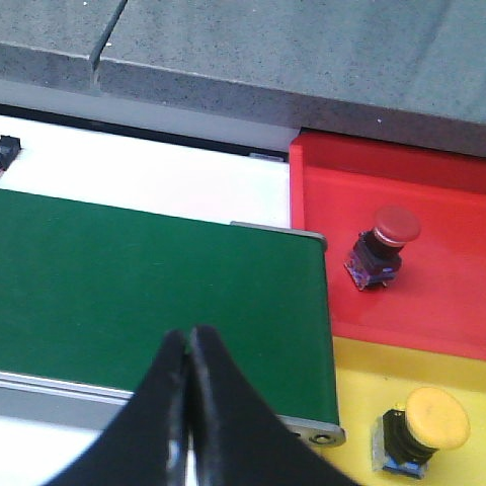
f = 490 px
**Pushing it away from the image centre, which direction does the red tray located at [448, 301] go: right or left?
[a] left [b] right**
[b]

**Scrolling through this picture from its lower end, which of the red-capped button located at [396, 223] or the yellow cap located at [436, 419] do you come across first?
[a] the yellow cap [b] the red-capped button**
[a]

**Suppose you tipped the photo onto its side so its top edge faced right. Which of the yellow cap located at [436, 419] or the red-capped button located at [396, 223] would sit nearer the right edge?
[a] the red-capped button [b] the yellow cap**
[a]

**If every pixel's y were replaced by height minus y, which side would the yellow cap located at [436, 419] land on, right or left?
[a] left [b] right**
[b]

